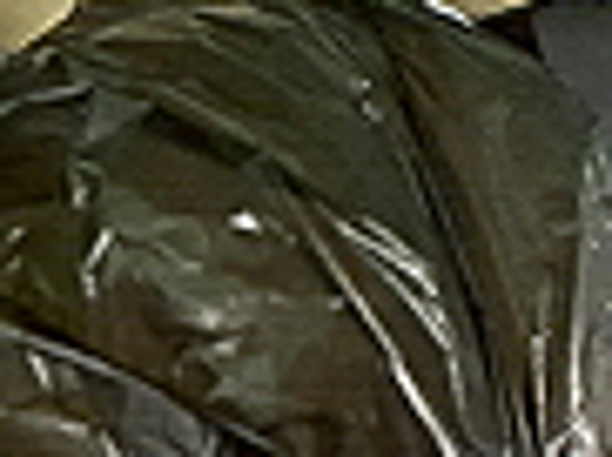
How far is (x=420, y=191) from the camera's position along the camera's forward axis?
13.7cm

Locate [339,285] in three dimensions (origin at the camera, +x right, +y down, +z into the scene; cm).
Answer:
(0.8, 1.3, 13.8)

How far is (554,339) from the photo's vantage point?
0.419ft

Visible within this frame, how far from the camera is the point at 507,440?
12.4 centimetres

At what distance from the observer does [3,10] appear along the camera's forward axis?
2.519 ft

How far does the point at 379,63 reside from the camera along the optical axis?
158 mm

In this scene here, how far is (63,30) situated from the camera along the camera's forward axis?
155 millimetres

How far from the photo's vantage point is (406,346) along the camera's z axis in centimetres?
12.9

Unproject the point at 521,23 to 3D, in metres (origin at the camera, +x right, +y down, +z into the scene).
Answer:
(0.184, -0.175, 0.535)

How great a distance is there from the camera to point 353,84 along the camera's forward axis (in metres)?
0.150

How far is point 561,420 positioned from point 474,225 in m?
0.045

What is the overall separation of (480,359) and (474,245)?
0.081 feet

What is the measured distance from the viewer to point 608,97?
1.726 feet

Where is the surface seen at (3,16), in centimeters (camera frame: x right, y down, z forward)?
(-38.0, -26.5, 77.4)

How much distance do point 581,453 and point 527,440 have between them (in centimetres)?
1.1

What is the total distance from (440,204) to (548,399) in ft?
0.154
